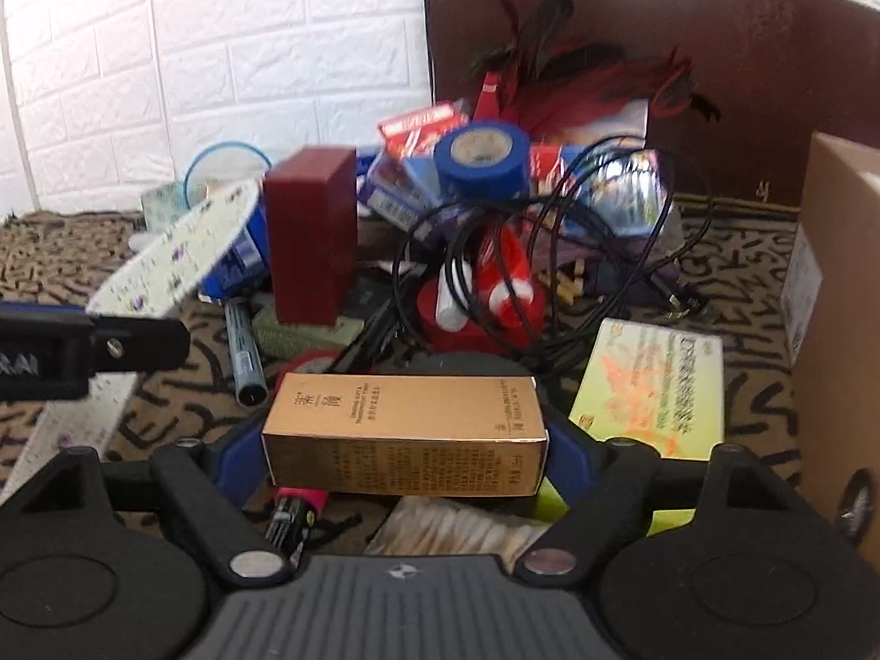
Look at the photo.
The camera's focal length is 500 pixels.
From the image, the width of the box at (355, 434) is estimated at 3 cm.
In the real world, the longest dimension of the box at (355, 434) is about 7 cm.
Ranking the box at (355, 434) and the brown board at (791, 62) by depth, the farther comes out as the brown board.
